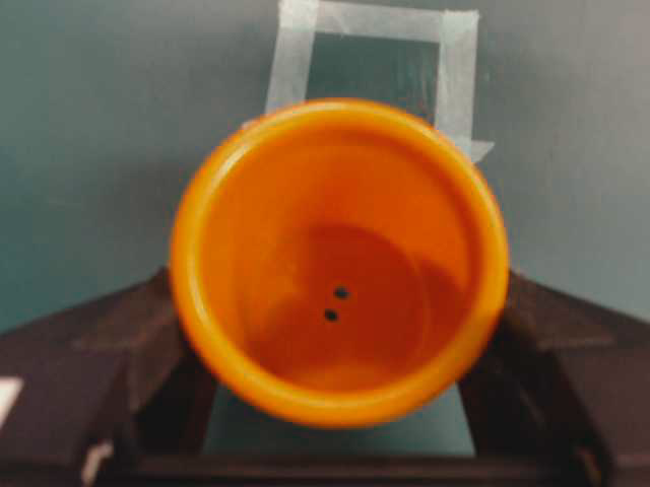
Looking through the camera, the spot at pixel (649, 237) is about one hundred ninety-three millimetres away.
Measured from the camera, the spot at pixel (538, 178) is one hundred ninety-eight millimetres away.
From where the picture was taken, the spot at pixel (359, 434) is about one hundred seventy-nine millimetres away.
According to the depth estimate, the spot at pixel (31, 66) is two hundred eleven millimetres from the camera.
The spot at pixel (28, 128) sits two hundred four millimetres from the camera.
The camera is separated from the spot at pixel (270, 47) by two hundred twelve millimetres.
